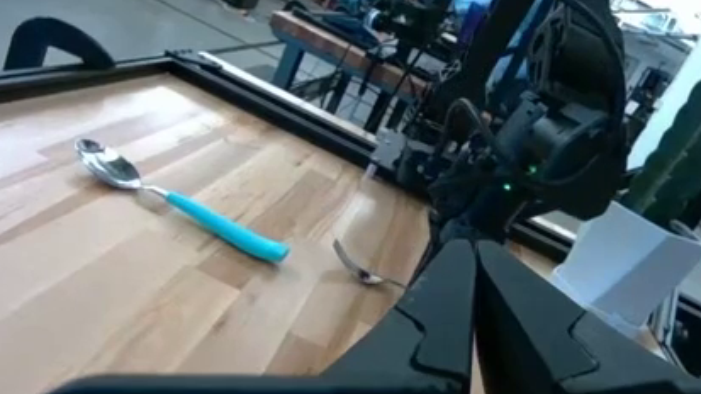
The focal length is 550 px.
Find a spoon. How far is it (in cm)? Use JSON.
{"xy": [109, 167], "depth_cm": 43.6}
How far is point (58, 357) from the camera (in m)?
0.272
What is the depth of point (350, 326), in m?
0.397
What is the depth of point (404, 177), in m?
0.736
